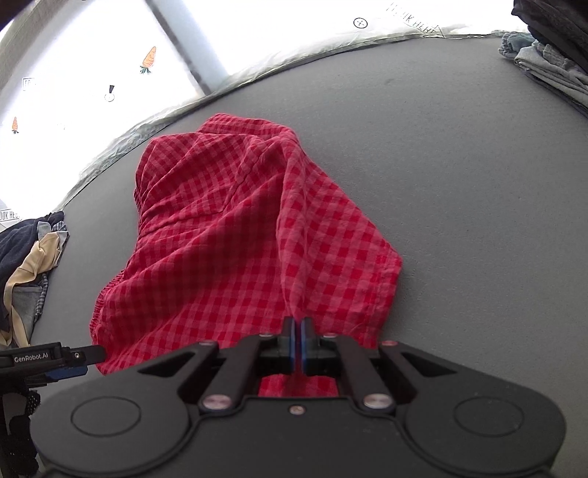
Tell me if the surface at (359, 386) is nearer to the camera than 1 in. no
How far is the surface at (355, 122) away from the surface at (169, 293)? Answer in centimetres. 28.0 cm
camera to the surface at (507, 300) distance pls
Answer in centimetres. 15.8 cm
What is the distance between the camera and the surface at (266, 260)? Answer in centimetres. 21.3 cm
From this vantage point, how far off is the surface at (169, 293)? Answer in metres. 0.213 m
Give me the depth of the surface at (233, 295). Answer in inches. 8.1 in
